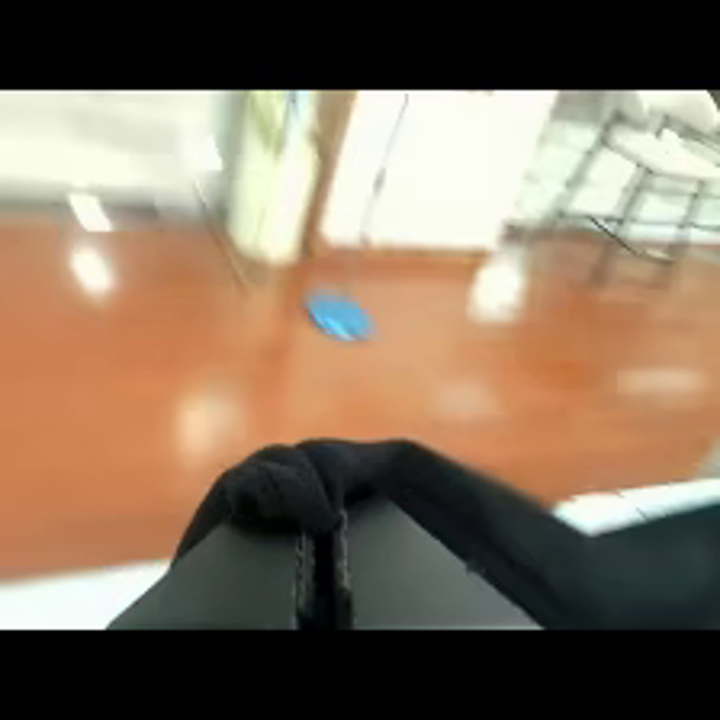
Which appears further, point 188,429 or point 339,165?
point 339,165

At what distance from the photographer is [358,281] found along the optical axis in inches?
114.79

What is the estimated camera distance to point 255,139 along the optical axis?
2764mm

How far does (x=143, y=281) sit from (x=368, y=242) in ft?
3.26

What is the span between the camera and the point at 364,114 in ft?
9.04

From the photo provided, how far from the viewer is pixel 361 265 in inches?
119.47

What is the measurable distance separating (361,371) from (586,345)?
105.9 cm

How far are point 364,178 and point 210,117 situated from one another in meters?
0.62

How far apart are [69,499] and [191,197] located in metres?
1.67

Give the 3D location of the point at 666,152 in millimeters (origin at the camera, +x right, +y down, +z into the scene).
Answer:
(1628, -1082, 3789)

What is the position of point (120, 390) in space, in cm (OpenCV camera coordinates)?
(-56.4, 4.7, 202.9)

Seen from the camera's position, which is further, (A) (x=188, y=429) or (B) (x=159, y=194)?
(B) (x=159, y=194)

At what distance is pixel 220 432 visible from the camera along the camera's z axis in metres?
2.00

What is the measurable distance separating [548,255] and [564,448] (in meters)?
1.52

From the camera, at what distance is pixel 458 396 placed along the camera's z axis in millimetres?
2458

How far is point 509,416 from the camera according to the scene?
2445mm

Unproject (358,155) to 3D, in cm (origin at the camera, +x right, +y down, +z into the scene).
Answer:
(8.5, -80.1, 284.8)

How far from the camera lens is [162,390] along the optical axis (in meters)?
2.08

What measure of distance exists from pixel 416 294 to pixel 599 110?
1.47 m

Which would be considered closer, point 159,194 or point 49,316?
point 49,316

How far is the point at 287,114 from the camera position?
2.61m
